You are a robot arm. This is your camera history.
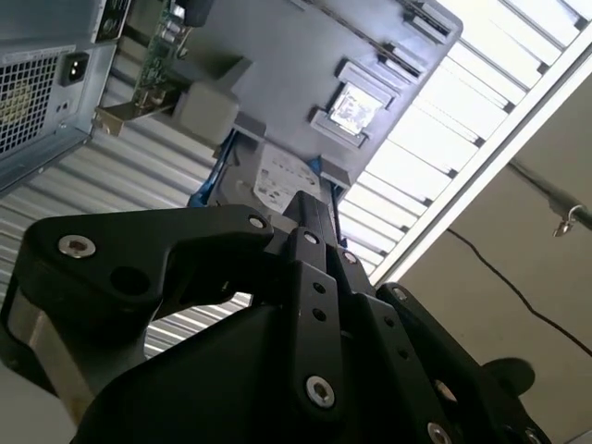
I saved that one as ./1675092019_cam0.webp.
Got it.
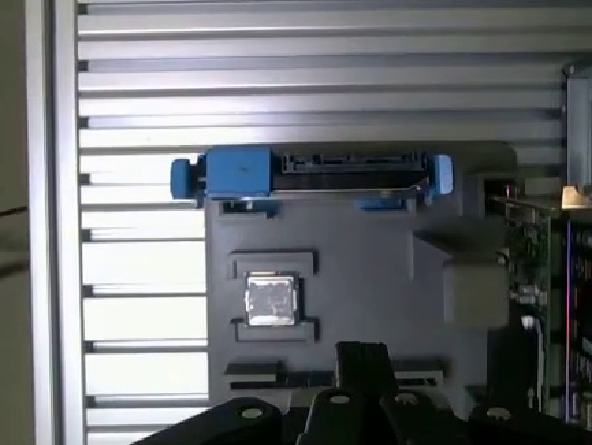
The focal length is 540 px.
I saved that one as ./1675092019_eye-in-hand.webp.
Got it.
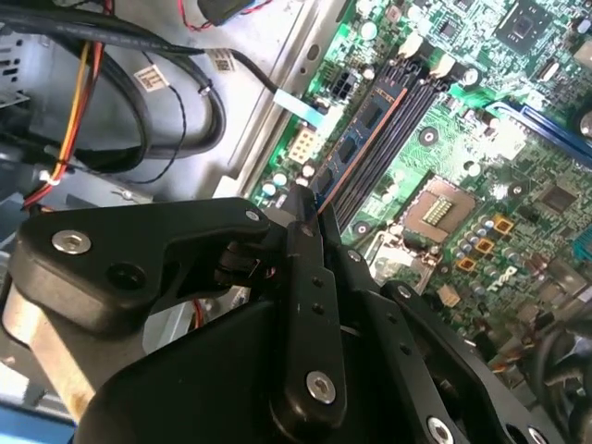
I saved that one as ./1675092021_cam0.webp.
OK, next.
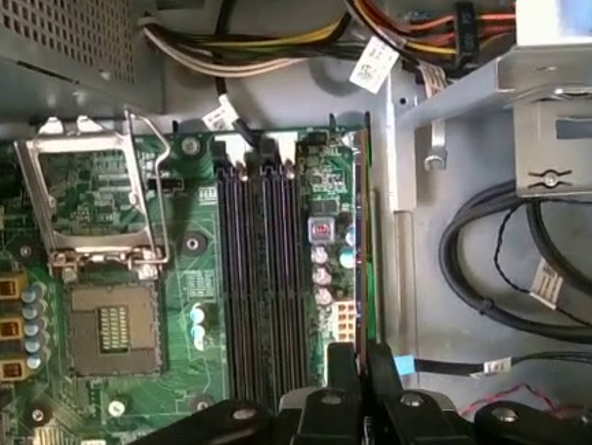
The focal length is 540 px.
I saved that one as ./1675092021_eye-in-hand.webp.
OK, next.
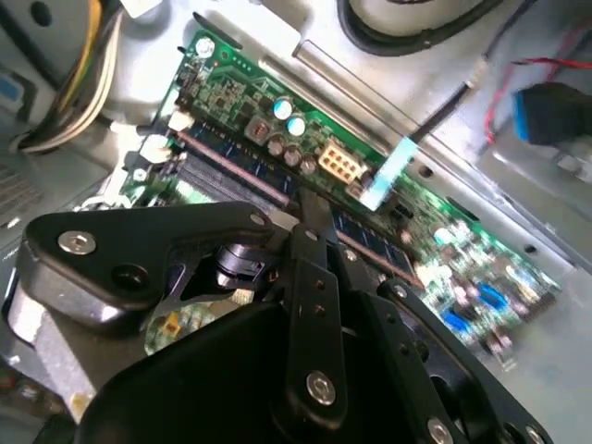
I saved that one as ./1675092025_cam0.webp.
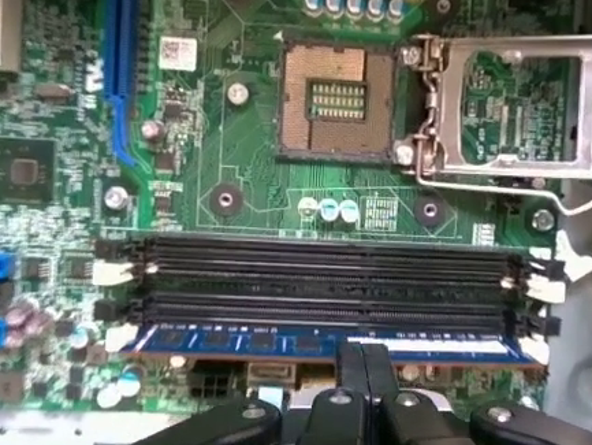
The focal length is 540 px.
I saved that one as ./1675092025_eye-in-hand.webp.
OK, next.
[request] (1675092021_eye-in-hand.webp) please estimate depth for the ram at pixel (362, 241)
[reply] 9.3 in
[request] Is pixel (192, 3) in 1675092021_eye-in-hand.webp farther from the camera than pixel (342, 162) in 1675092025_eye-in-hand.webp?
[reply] Yes
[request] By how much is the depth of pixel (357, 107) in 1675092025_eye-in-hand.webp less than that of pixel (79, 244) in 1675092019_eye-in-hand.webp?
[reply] 7.6 in
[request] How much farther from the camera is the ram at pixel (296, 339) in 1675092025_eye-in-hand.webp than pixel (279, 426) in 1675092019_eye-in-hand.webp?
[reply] 3.2 in
